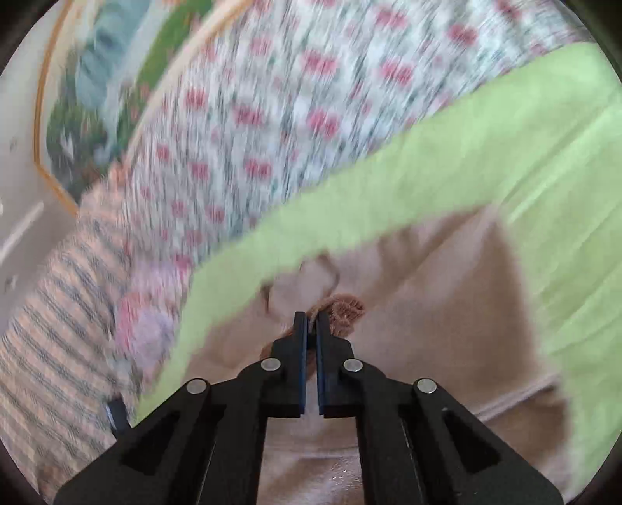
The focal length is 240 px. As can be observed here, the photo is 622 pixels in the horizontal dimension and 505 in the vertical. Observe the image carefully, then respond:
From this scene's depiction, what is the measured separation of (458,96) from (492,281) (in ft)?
0.90

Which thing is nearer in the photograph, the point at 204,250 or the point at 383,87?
the point at 383,87

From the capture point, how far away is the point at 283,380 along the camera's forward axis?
0.249 ft

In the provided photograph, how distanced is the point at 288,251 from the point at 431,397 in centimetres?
32.8

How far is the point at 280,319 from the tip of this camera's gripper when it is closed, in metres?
0.18

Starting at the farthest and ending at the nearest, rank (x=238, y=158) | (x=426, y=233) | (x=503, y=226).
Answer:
1. (x=238, y=158)
2. (x=426, y=233)
3. (x=503, y=226)

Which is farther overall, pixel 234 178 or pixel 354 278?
pixel 234 178

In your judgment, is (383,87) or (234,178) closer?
(383,87)

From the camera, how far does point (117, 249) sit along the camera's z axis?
592 millimetres

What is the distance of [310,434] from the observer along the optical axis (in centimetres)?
16.9

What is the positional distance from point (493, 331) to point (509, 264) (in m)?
0.05

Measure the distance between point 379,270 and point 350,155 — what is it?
0.21 meters

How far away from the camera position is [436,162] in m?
0.24

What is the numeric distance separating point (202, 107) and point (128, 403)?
0.77 m

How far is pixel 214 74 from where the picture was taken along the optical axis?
0.29 metres

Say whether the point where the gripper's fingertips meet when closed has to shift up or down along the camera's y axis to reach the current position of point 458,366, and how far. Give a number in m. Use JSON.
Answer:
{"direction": "down", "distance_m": 0.037}

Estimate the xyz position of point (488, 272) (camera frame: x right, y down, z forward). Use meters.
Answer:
(0.132, 0.010, 0.139)

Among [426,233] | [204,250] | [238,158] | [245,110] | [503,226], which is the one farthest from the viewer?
[204,250]

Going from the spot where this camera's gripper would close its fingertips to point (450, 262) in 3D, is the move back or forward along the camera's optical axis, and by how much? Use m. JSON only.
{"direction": "forward", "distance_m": 0.042}

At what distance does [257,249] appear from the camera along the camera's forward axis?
17.09 inches

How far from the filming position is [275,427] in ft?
0.63

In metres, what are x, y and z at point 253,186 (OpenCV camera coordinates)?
(-0.104, -0.135, 0.431)

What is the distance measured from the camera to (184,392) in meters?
0.06

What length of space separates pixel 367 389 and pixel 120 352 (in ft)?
2.55

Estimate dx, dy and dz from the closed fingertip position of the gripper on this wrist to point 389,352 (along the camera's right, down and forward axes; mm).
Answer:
(66, 41, 50)

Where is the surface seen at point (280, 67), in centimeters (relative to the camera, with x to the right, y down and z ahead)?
(-4.3, -28.7, 27.4)

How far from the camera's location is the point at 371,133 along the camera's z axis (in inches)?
12.75
